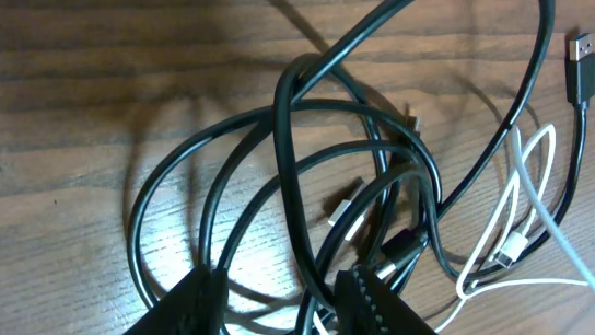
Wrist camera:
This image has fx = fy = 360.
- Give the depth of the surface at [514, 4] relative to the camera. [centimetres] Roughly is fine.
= 19
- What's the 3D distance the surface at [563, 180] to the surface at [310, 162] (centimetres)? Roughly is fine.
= 19
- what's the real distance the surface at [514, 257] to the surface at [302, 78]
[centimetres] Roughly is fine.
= 19
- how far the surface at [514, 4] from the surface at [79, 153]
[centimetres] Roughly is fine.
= 22
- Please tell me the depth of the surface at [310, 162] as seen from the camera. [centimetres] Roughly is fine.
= 16
